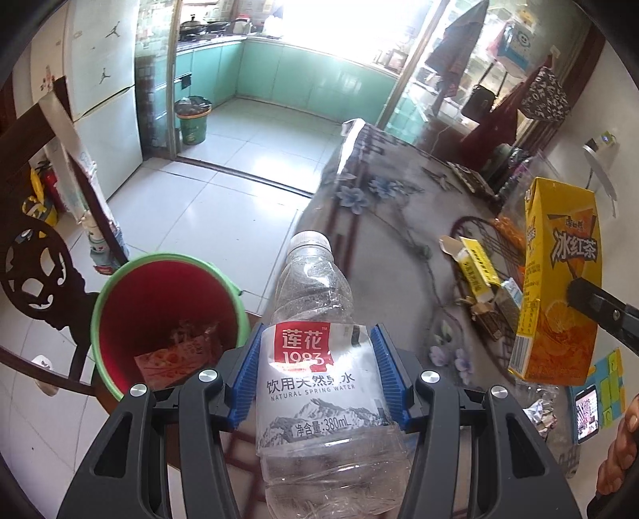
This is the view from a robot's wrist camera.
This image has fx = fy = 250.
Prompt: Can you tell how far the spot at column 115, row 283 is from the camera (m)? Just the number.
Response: 0.272

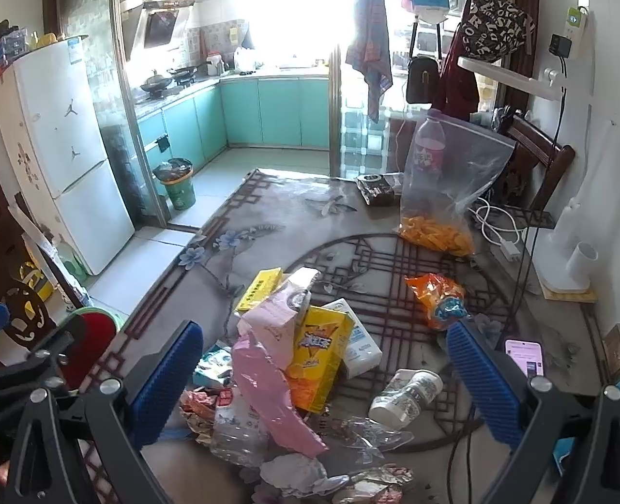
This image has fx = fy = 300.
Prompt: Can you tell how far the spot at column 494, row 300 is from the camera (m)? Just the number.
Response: 0.457

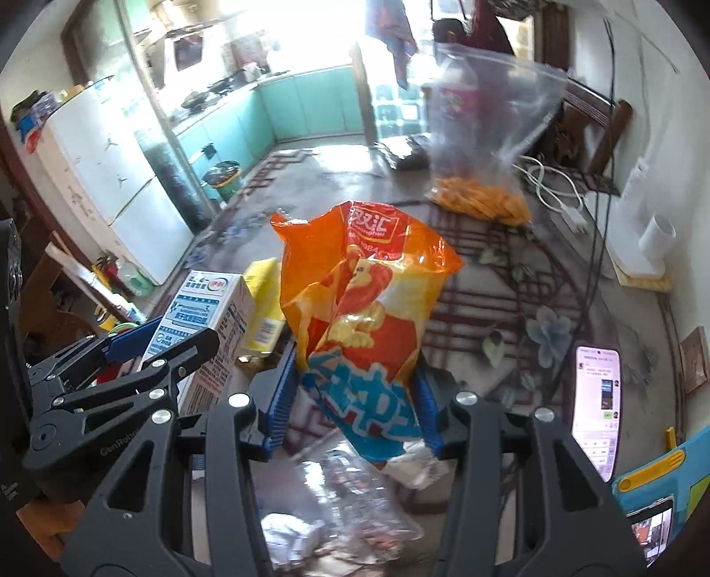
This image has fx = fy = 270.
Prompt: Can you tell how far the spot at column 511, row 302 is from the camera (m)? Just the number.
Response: 0.289

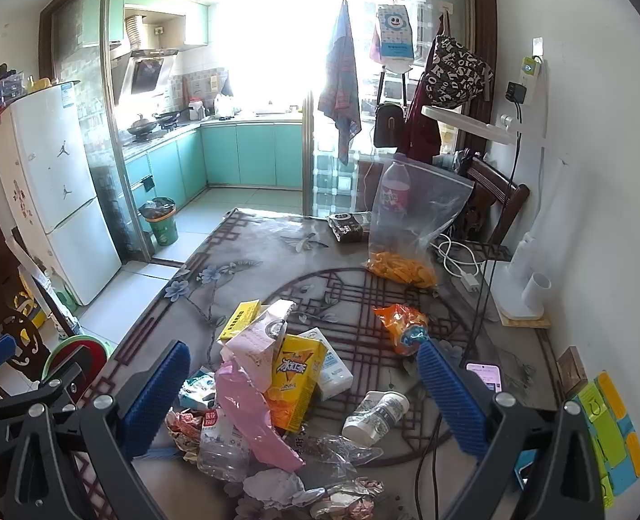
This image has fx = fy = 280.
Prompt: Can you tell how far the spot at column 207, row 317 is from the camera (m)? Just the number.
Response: 0.497

